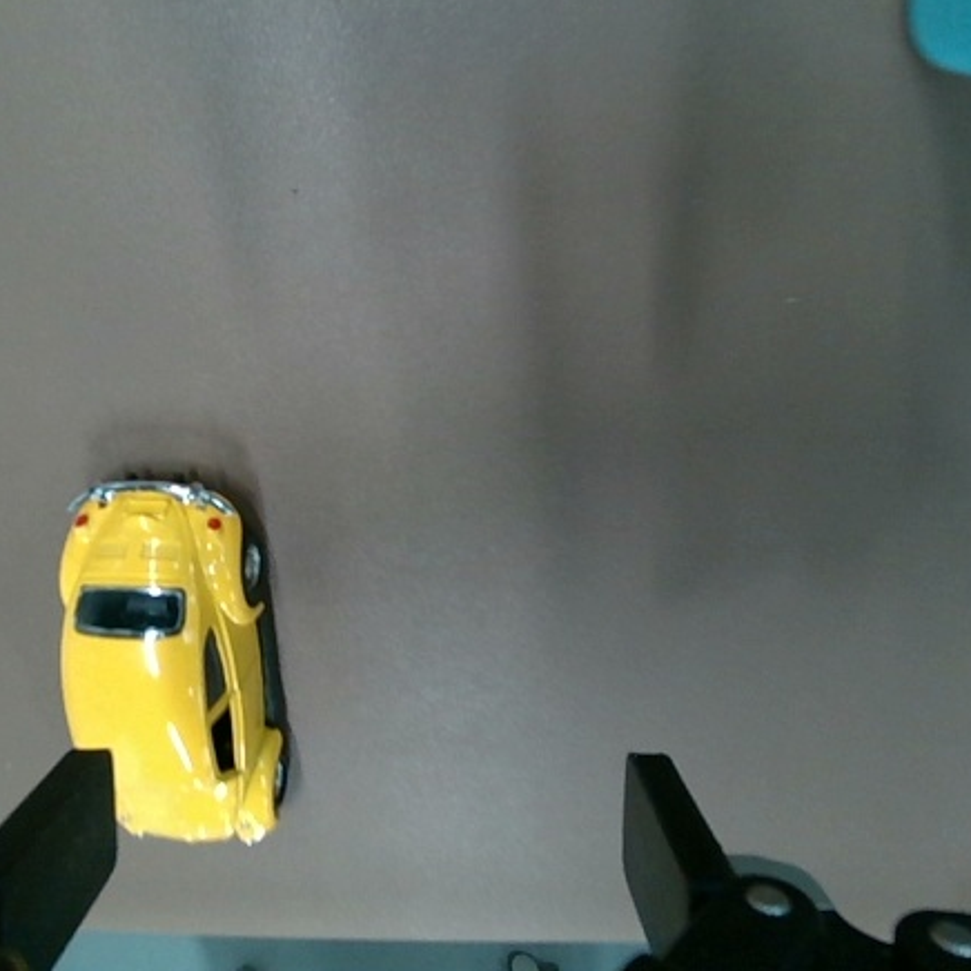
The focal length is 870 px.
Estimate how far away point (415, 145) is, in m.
0.179
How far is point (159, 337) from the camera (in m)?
0.201
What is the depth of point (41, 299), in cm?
20.1
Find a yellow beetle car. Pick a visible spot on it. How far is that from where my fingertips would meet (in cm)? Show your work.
Where the fingertips would meet: at (373, 772), depth ~ 16.4 cm
Yellow beetle car: at (170, 682), depth ~ 19.6 cm
Ahead = object depth - fingertip depth = 19.6 - 16.4 = 3.2 cm
Right of the fingertips ~ -4.8 cm
Down from the fingertips ~ -0.8 cm
Straight-line distance = sqrt(ahead**2 + right**2 + down**2) = sqrt(3.2**2 + (-4.8)**2 + (-0.8)**2) = 5.8 cm
